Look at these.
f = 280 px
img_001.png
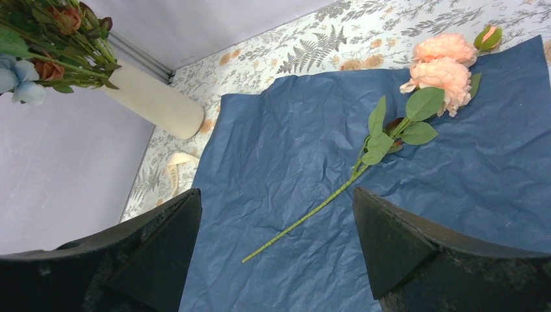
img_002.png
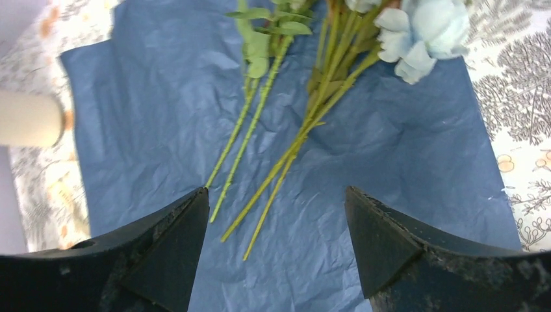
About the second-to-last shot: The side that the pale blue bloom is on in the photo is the left.
